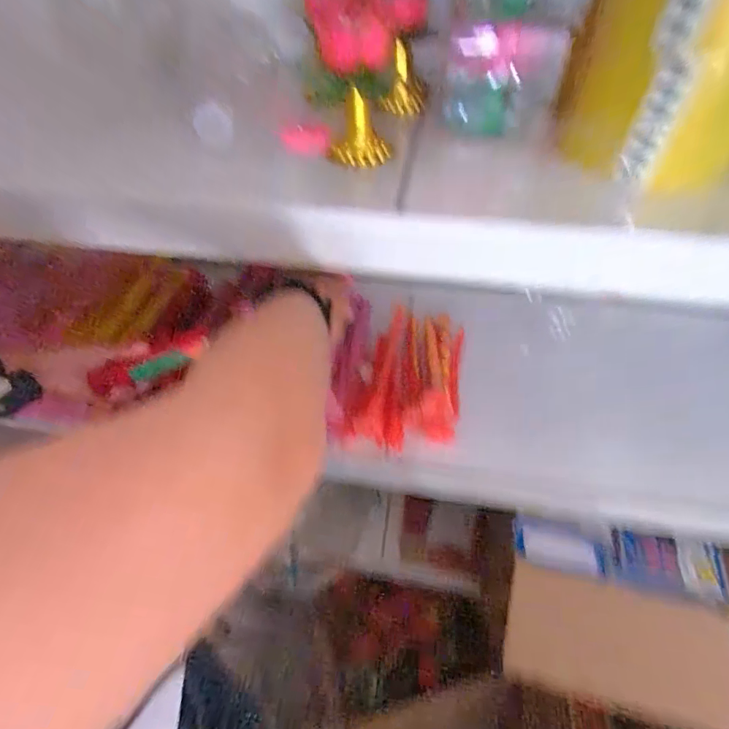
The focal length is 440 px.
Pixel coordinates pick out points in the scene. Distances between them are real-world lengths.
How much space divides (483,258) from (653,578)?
58.0 cm

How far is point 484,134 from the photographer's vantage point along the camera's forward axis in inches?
19.28

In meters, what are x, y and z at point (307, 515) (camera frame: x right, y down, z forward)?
(-0.120, 0.315, 0.910)

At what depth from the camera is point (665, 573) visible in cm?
61.2

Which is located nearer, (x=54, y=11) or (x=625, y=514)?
(x=54, y=11)

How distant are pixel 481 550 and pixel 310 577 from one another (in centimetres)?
34.9

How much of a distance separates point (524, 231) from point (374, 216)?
0.103 m

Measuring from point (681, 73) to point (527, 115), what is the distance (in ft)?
0.508

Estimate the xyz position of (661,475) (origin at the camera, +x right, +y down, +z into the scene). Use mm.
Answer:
(369, 138, 542)

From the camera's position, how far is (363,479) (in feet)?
2.018

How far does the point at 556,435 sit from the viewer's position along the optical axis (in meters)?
0.591

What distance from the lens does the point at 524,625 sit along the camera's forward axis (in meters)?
0.621

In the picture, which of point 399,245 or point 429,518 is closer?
point 399,245

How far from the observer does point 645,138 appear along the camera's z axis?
335mm

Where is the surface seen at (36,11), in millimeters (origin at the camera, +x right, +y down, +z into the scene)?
(-278, -299, 370)

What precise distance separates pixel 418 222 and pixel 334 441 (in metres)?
0.380

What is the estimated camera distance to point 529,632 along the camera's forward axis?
614mm

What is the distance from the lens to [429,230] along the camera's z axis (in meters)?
0.299

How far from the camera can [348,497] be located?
0.910 meters

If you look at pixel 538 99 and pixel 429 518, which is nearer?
pixel 538 99

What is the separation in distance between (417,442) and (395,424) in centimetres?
3.9

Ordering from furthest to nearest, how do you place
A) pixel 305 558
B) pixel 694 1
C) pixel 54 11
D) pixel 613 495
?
1. pixel 305 558
2. pixel 613 495
3. pixel 54 11
4. pixel 694 1

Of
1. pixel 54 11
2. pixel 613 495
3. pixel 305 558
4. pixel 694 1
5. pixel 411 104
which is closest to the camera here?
pixel 694 1
